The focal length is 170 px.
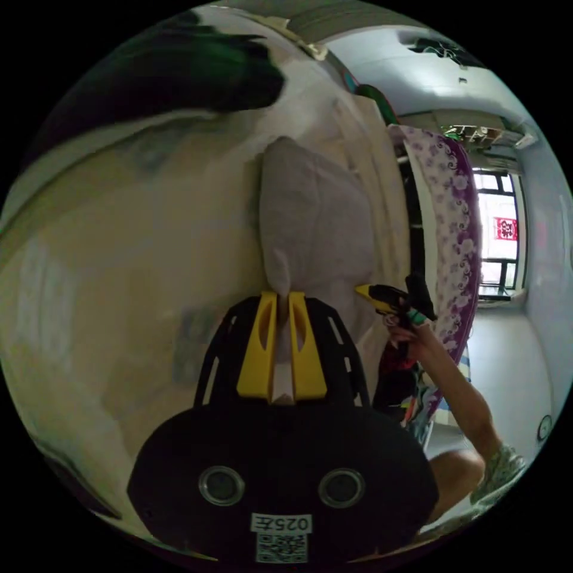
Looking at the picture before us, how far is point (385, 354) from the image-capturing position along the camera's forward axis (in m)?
0.70

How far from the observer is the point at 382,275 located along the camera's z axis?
21.65 inches

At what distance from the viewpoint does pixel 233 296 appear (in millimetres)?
151

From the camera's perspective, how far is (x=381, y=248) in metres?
0.53

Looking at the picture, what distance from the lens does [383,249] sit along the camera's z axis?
0.54 metres

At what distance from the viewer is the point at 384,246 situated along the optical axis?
549 mm

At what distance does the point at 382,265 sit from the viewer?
21.40 inches

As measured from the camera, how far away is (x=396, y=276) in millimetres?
717
